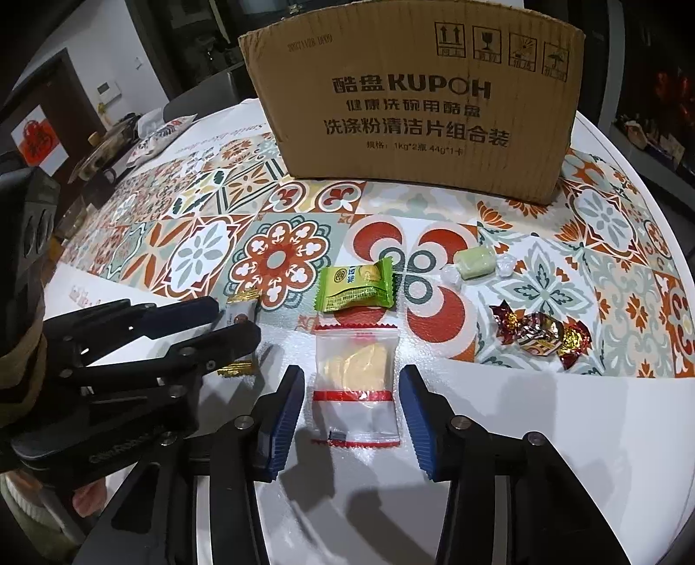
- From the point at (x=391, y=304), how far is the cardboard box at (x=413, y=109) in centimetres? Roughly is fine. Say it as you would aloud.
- thirteen centimetres
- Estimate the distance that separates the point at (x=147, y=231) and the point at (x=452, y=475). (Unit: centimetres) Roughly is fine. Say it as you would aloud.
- forty centimetres
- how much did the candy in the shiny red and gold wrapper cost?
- i can't tell its price from the photo.
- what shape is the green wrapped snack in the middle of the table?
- roughly rectangular
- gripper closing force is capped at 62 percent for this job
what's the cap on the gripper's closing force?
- 62 percent
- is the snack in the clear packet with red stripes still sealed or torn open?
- still sealed
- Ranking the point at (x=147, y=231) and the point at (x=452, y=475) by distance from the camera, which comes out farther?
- the point at (x=147, y=231)
